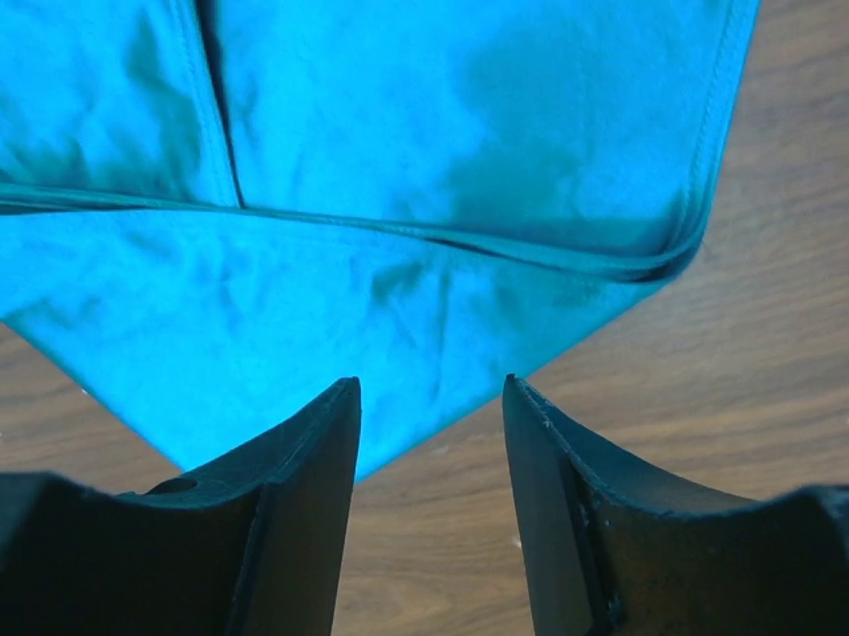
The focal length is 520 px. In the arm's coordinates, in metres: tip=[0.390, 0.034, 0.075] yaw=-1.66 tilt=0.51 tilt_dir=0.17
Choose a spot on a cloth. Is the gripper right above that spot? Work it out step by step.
Cloth: pixel (267, 199)
Spot straight below the gripper: (454, 312)
Error right in the picture ≈ -0.071 m
Error up in the picture ≈ 0.044 m
Picture right, in the arm's axes = (cos(yaw), sin(yaw)) = (cos(-1.66), sin(-1.66)) = (-0.089, -0.996)
Picture up, in the arm's axes = (-sin(yaw), cos(yaw)) = (0.996, -0.089)
Move = error right * picture right + error up * picture up = -0.071 * (-0.089, -0.996) + 0.044 * (0.996, -0.089) = (0.050, 0.067) m
New position = tip + move = (0.390, 0.034) + (0.050, 0.067) = (0.440, 0.101) m
Length of the move = sqrt(0.050^2 + 0.067^2) = 0.084 m
Lined up (within 0.02 m)? 0.084 >= 0.02, so no
